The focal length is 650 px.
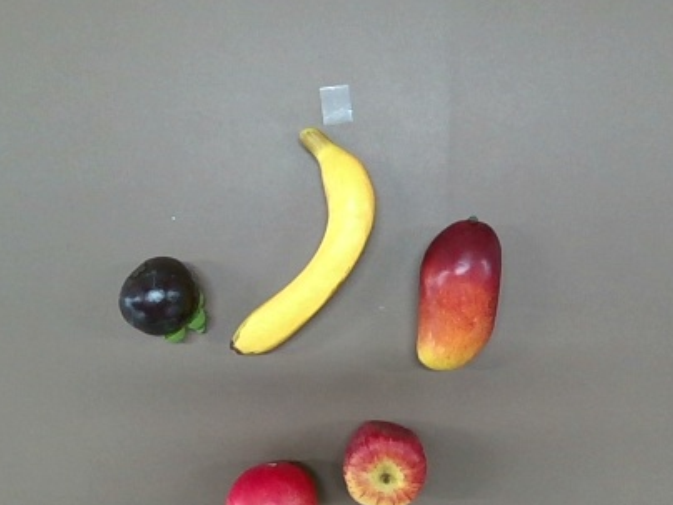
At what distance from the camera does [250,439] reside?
0.55 metres

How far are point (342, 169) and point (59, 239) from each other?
0.800 feet

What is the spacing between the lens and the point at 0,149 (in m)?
0.55

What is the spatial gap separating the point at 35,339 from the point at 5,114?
0.19m

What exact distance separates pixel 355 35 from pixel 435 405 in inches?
12.22

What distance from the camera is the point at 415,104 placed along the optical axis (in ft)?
1.74

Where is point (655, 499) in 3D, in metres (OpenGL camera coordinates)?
(0.280, -0.216, -0.536)

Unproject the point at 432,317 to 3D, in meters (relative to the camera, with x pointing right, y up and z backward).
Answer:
(0.074, -0.050, -0.494)

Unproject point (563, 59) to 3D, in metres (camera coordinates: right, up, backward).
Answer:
(0.182, 0.154, -0.523)

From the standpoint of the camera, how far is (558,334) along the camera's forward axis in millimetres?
533

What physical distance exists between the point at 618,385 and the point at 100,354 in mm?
443

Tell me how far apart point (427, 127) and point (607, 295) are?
0.673 feet

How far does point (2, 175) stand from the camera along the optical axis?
547mm

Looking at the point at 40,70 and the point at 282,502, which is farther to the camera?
the point at 40,70

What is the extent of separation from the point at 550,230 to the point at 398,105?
6.33 inches

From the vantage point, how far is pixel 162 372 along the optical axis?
0.55 meters

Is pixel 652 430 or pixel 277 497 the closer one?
pixel 277 497

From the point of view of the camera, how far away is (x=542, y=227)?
530 millimetres

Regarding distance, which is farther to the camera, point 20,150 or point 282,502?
point 20,150

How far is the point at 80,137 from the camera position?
543mm

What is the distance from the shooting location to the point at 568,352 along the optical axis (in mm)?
534
